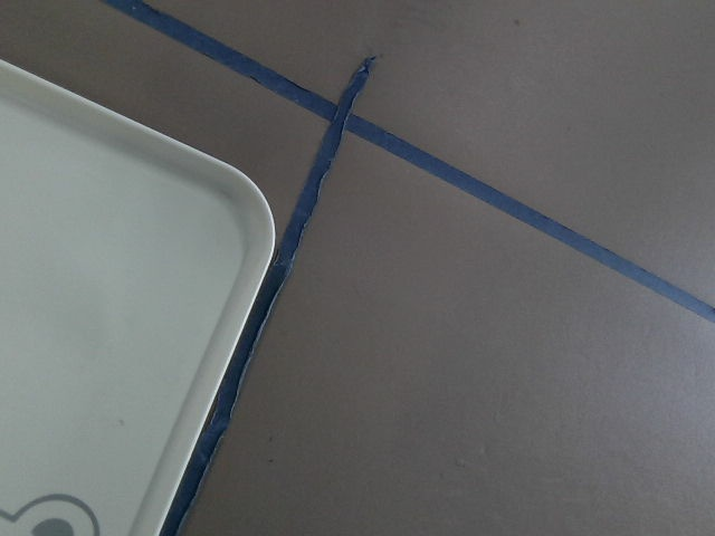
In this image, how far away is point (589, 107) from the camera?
0.330 m

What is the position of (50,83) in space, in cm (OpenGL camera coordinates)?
(-13.1, 8.0, -22.1)

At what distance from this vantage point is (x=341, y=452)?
0.847 feet

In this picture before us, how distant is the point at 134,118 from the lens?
0.780 ft

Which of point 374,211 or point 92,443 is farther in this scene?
point 374,211

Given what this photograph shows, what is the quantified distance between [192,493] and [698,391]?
1.051 ft

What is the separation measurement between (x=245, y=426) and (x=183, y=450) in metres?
0.029

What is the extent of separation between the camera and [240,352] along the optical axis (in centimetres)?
24.5

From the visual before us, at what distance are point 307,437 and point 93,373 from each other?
10.1 cm

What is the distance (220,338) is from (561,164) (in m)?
0.226

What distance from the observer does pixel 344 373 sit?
26.2cm

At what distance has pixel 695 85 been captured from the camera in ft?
1.199

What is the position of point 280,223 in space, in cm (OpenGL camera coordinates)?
(-3.8, 2.3, -25.7)

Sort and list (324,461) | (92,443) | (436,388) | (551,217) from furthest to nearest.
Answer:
(551,217)
(436,388)
(324,461)
(92,443)

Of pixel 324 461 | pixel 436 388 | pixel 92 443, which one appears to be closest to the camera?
pixel 92 443

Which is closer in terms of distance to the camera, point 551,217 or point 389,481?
point 389,481

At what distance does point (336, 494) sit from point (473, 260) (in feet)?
0.468

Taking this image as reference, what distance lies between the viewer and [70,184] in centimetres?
22.5

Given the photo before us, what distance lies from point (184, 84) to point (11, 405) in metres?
0.160

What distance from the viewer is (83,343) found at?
0.222m

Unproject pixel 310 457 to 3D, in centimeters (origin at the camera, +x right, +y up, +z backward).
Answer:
(-2.3, -9.1, -25.3)

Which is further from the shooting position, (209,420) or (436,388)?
(436,388)

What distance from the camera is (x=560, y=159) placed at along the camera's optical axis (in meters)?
0.319
